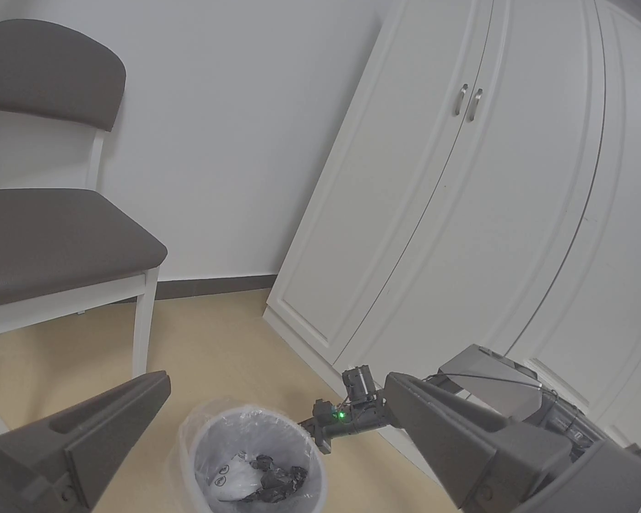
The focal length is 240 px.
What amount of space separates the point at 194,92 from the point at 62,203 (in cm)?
48.6

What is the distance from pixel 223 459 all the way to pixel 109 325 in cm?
58.0

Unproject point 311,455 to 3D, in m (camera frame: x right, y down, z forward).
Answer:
(-0.001, 0.347, 0.339)

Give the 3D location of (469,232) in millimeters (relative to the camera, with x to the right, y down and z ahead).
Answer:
(407, -63, 605)

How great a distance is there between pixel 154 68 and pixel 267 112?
0.420 m

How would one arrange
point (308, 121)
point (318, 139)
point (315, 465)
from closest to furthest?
point (315, 465) → point (308, 121) → point (318, 139)

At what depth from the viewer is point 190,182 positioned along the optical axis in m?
0.692

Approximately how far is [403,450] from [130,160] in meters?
1.269

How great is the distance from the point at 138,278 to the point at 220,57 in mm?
683

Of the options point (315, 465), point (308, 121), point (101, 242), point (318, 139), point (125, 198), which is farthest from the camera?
point (318, 139)

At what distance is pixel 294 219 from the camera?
1200mm

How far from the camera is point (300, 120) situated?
0.907m

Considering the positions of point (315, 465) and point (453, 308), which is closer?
point (315, 465)

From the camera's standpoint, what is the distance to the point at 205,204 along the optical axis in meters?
0.777

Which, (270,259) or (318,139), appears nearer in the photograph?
(318,139)

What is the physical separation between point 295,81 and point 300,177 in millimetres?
425

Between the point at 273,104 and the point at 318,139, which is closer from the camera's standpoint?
the point at 273,104

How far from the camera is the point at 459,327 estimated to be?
0.612 metres

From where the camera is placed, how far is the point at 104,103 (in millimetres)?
343

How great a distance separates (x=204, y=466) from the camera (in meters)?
0.292

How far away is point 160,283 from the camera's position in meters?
0.774

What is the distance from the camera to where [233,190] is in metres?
0.842

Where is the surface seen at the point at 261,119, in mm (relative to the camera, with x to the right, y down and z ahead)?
(-199, -501, 772)
